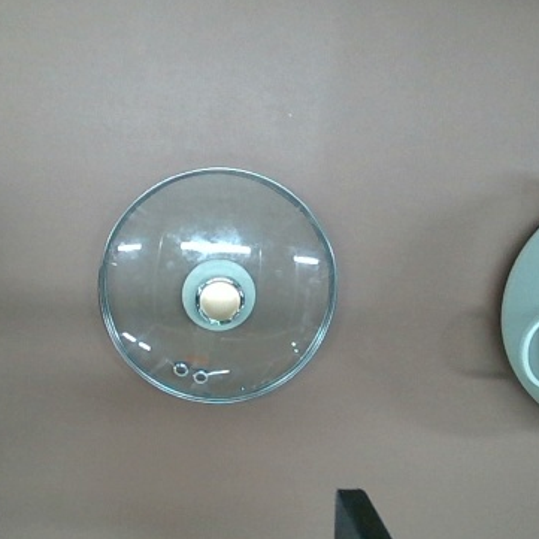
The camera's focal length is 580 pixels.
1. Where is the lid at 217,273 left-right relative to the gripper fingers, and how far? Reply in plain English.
Something like 0.023 meters to the right.
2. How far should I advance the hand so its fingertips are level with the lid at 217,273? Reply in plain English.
About 0.395 meters along the axis.
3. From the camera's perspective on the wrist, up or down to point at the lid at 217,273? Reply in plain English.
It has to go up to point at the lid at 217,273.
